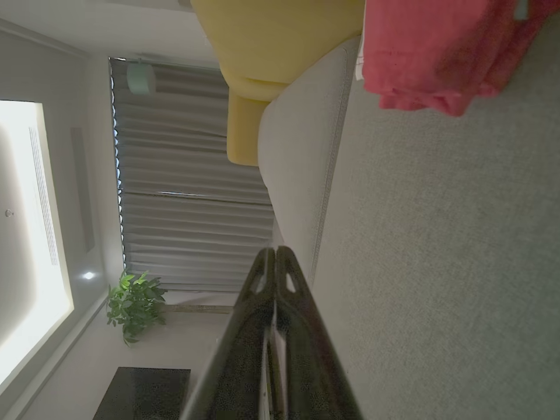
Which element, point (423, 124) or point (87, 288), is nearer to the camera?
point (423, 124)

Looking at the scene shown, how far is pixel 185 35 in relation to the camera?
201.7 centimetres

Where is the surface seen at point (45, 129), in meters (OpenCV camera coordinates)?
(-2.189, -0.759, 2.644)

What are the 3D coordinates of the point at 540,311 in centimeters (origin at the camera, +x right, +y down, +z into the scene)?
(11.0, 4.2, 11.7)

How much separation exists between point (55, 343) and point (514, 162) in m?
4.048

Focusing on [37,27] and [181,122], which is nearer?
[37,27]

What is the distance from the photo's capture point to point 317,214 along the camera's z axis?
2.009 feet

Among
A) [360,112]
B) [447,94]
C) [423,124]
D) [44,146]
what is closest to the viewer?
[447,94]

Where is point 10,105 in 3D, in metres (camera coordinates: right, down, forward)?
(-2.187, -0.858, 2.274)

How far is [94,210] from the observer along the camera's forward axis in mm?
3640

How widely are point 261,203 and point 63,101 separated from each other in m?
2.407

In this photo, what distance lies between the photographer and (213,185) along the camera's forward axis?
3.753 meters

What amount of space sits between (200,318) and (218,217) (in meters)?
1.337

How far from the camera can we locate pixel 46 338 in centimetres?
278.5

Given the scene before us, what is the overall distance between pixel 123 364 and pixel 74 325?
101.7 centimetres

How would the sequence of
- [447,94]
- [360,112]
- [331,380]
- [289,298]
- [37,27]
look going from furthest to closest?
1. [37,27]
2. [360,112]
3. [447,94]
4. [289,298]
5. [331,380]

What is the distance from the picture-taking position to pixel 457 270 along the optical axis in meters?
0.160

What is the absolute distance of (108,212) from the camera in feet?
12.053

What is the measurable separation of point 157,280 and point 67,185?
56.38 inches

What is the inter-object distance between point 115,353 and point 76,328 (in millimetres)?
735

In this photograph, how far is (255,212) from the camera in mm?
3911

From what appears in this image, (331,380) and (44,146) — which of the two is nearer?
(331,380)

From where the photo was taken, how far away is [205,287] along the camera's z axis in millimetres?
4153
